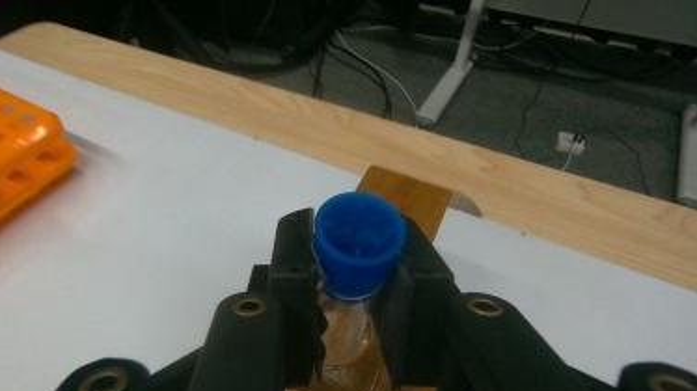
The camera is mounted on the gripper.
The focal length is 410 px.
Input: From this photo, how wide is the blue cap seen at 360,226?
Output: 1.8 centimeters
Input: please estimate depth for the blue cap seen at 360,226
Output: 8.6 centimeters
